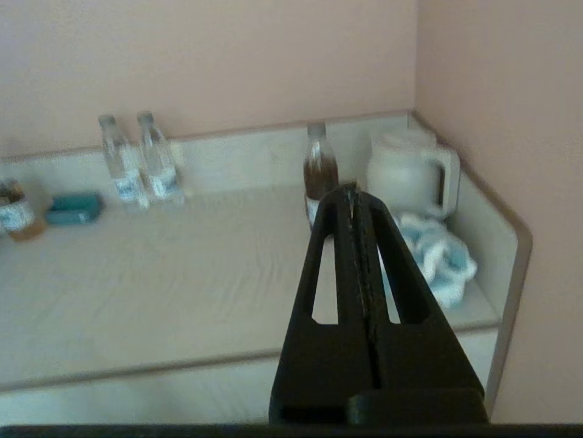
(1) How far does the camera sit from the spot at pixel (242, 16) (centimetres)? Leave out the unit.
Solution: 81.9
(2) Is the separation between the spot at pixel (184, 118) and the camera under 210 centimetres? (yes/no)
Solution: Yes
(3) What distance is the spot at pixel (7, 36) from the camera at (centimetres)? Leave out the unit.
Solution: 84.8
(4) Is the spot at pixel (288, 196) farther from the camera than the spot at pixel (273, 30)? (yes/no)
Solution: Yes
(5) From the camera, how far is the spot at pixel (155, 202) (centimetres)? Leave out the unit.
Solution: 101.1
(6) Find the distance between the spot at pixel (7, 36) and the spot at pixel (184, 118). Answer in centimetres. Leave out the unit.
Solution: 37.2
